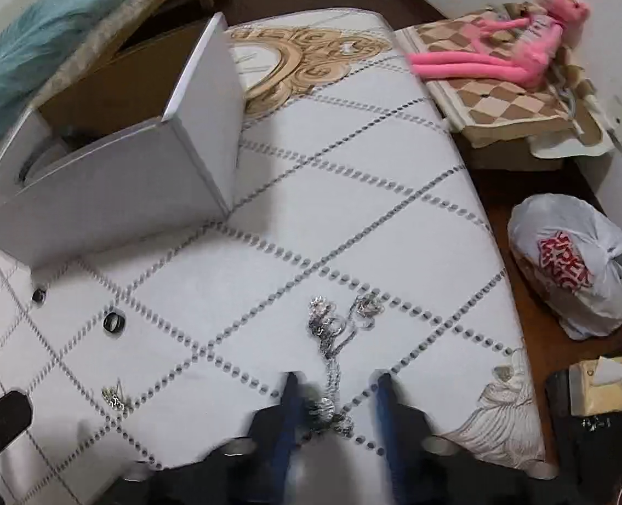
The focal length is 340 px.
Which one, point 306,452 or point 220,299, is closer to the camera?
point 306,452

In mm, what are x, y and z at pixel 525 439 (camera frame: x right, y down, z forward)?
(84, 71, 98)

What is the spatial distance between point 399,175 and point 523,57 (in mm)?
623

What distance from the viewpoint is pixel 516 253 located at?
52.9cm

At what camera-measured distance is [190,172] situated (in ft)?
0.457

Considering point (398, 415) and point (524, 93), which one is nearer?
point (398, 415)

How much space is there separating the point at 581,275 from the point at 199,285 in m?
0.499

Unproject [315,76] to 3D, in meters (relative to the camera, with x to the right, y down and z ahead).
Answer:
(0.001, -0.133, 0.229)

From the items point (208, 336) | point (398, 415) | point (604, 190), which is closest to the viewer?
point (398, 415)

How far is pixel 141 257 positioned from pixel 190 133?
0.081 m

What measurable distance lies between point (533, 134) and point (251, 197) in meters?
0.538

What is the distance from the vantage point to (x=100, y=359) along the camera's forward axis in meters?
0.146

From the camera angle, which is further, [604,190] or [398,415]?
[604,190]

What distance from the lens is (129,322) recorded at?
0.502 ft

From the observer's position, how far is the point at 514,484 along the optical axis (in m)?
0.053

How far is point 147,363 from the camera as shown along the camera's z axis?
14.0cm

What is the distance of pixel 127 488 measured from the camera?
5.4 centimetres

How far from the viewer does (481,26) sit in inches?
23.37

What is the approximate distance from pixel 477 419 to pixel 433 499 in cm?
6.3

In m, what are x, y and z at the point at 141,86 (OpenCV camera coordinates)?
(-0.125, -0.125, 0.204)

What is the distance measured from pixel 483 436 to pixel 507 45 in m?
0.862

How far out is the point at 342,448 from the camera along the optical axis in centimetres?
11.1

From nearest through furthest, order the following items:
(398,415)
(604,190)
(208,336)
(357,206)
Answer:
1. (398,415)
2. (208,336)
3. (357,206)
4. (604,190)
